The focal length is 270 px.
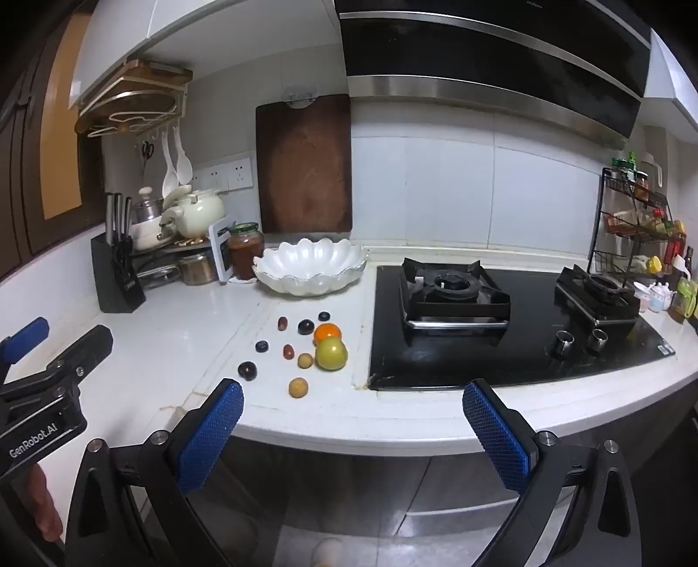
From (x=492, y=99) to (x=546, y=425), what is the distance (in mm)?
678

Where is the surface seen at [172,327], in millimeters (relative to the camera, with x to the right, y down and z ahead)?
(-396, 61, 496)

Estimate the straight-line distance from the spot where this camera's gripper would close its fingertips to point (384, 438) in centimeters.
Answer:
19.7

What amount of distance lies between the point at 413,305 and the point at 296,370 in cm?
22.0

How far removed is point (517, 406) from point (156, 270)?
36.11 inches

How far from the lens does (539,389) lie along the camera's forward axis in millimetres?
310

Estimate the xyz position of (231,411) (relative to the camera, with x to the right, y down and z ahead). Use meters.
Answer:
(-0.047, 0.044, 0.091)

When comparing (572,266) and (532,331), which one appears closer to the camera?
(532,331)

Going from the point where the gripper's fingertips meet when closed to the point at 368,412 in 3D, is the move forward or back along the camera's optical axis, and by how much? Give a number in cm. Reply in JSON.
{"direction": "forward", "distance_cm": 18.5}

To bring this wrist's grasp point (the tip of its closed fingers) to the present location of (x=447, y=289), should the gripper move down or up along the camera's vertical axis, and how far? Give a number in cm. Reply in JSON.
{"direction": "up", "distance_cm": 5.6}

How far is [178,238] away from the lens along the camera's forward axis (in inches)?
26.33

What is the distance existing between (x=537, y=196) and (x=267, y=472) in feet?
3.189

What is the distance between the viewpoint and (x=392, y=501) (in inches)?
16.50

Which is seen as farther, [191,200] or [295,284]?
[191,200]

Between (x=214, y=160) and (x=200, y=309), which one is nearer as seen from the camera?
(x=200, y=309)

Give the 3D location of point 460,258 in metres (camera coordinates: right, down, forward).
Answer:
(0.318, -0.121, 0.742)

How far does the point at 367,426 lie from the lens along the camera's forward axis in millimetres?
296

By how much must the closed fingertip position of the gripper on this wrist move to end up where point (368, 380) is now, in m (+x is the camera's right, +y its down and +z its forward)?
(0.020, 0.074, 0.228)

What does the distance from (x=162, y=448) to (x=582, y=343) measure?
1.955ft

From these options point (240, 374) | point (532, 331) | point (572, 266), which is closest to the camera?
point (240, 374)

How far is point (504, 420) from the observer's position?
0.073 meters

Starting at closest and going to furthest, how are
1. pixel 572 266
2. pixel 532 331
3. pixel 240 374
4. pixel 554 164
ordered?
pixel 240 374
pixel 532 331
pixel 554 164
pixel 572 266

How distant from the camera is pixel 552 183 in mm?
597

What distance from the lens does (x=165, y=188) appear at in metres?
0.614

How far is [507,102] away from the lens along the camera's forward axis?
0.441 metres

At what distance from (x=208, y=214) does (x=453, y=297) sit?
0.649 metres

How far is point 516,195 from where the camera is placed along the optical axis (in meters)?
0.640
